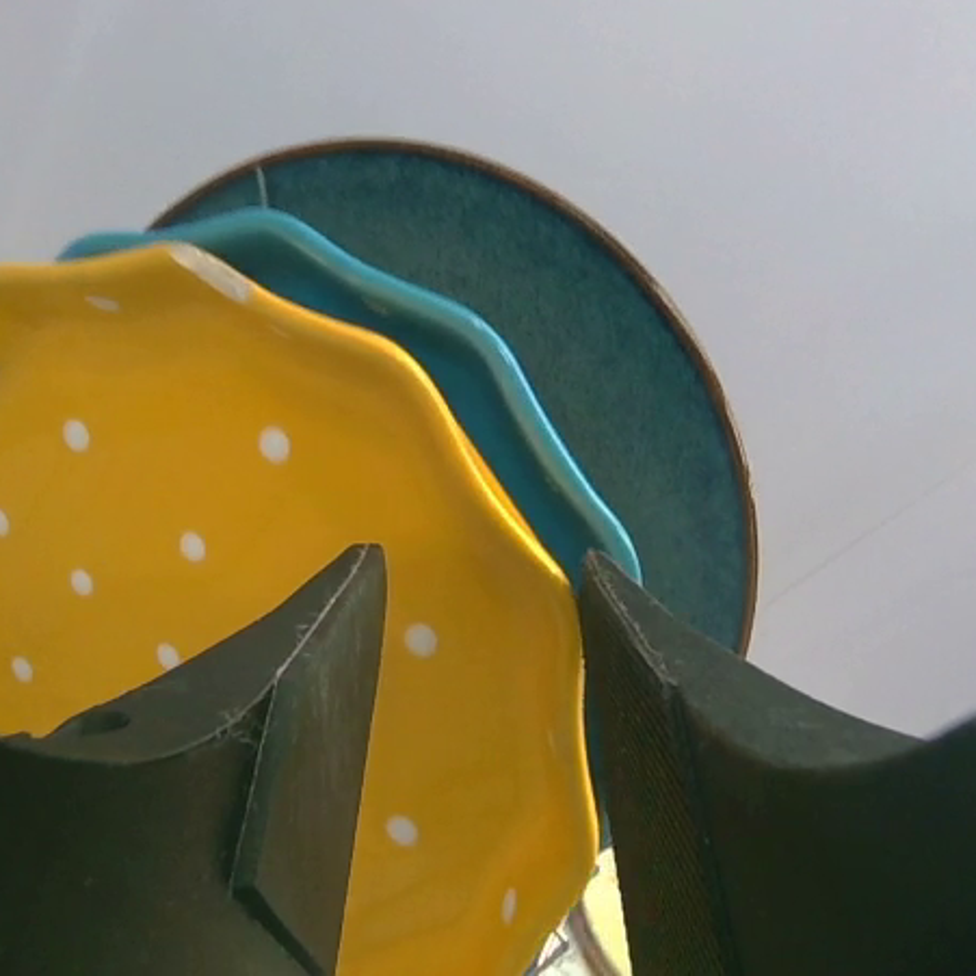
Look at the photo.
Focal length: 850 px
Which side of the frame should the arm head for if it wants to avoid the yellow dotted plate at (117, 451): right or left? Format: JSON
Answer:
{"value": "right"}
Does the yellow dotted plate at (117, 451) come after or before the image centre in a left-to-right scan? Format: JSON
Answer:
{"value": "before"}
